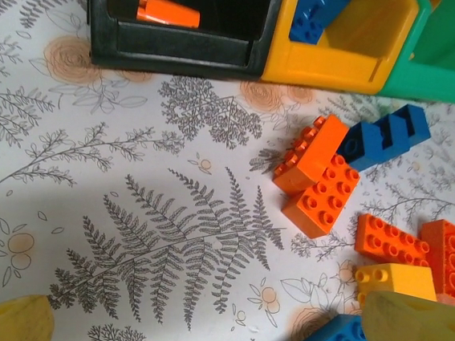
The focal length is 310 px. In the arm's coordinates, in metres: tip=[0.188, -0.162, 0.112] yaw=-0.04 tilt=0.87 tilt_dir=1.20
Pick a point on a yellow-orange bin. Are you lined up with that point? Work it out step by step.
Yellow-orange bin: at (354, 55)
Spot straight below the gripper: (144, 309)
Error right in the image: about 0.150 m
Error up in the image: about 0.189 m
Image right, in the arm's axes = (cos(yaw), sin(yaw)) = (cos(-0.04), sin(-0.04)) = (0.999, -0.040)
Image up, in the arm's axes = (-sin(yaw), cos(yaw)) = (0.040, 0.999)
Move = error right * image right + error up * image up = 0.150 * (0.999, -0.040) + 0.189 * (0.040, 0.999) = (0.157, 0.183) m
Target = tip + move = (0.188, -0.162) + (0.157, 0.183) = (0.345, 0.021) m
Length of the move = sqrt(0.157^2 + 0.183^2) = 0.241 m
Lined up (within 0.02 m)? 0.241 >= 0.02, so no
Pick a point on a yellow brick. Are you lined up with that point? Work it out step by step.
Yellow brick: at (409, 280)
Spot straight below the gripper: (144, 309)
Error right in the image: about 0.176 m
Error up in the image: about 0.016 m
Image right, in the arm's axes = (cos(yaw), sin(yaw)) = (cos(-0.04), sin(-0.04)) = (0.999, -0.040)
Image up, in the arm's axes = (-sin(yaw), cos(yaw)) = (0.040, 0.999)
Move = error right * image right + error up * image up = 0.176 * (0.999, -0.040) + 0.016 * (0.040, 0.999) = (0.176, 0.009) m
Target = tip + move = (0.188, -0.162) + (0.176, 0.009) = (0.364, -0.153) m
Length of the move = sqrt(0.176^2 + 0.009^2) = 0.176 m
Lined up (within 0.02 m)? 0.176 >= 0.02, so no
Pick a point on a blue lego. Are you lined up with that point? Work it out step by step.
Blue lego: at (361, 150)
Spot straight below the gripper: (144, 309)
Error right in the image: about 0.159 m
Error up in the image: about 0.115 m
Image right, in the arm's axes = (cos(yaw), sin(yaw)) = (cos(-0.04), sin(-0.04)) = (0.999, -0.040)
Image up, in the arm's axes = (-sin(yaw), cos(yaw)) = (0.040, 0.999)
Move = error right * image right + error up * image up = 0.159 * (0.999, -0.040) + 0.115 * (0.040, 0.999) = (0.163, 0.109) m
Target = tip + move = (0.188, -0.162) + (0.163, 0.109) = (0.351, -0.053) m
Length of the move = sqrt(0.163^2 + 0.109^2) = 0.196 m
Lined up (within 0.02 m)? 0.196 >= 0.02, so no
